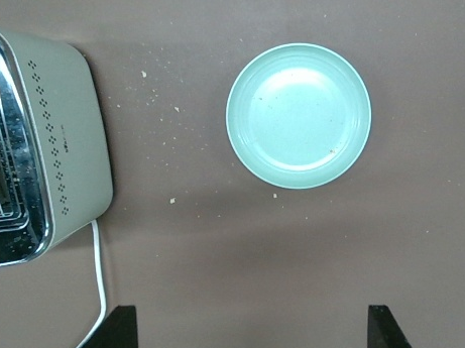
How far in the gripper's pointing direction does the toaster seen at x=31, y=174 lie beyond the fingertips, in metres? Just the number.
0.225
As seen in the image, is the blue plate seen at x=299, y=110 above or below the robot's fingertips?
above
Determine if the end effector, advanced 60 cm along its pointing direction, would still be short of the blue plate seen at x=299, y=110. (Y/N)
N
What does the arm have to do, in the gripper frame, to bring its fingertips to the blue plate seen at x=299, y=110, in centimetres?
3.8 to the right, then 10.5 up, then 39.7 forward
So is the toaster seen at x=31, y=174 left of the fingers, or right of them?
left
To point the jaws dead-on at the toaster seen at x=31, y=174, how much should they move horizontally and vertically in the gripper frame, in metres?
0.236 to the left, then 0.034 up
